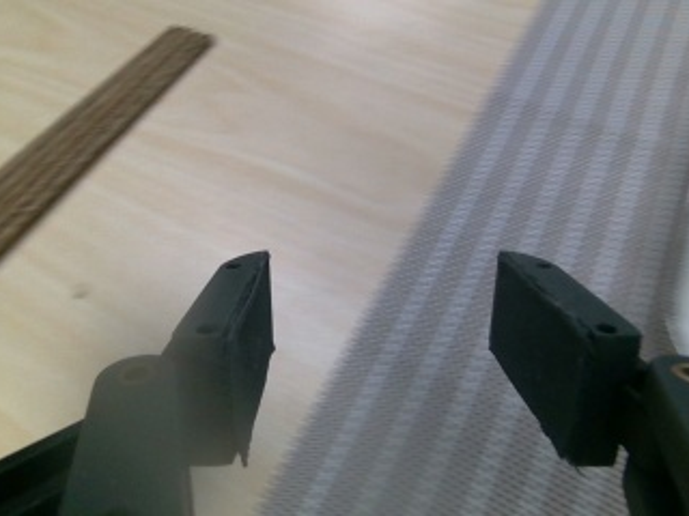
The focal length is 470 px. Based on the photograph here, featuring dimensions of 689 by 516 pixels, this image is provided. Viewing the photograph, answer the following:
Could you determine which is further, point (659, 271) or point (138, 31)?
point (138, 31)

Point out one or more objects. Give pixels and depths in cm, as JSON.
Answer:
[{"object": "dark wooden strip", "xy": [37, 183], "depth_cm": 18.3}, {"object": "mat", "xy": [532, 162], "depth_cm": 17.9}]

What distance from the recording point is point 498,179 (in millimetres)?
176

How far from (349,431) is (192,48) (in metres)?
0.188

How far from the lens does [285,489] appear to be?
5.05 inches

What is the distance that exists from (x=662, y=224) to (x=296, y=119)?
0.144 metres

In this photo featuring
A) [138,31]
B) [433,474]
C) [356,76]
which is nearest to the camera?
[433,474]

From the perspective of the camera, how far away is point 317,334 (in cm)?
15.1

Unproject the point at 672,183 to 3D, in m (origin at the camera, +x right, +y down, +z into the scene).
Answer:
(0.121, -0.027, 0.171)

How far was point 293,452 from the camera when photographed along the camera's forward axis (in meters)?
0.133

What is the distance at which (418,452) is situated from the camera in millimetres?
131

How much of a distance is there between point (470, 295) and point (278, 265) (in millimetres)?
66

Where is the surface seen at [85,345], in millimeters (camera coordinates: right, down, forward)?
(-86, 29, 154)

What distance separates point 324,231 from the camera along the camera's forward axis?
17.0 cm

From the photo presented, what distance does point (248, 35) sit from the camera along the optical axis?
227 mm

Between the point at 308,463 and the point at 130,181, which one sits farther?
the point at 130,181

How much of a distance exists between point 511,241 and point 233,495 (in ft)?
0.391

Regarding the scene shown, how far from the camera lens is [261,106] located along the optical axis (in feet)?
0.666
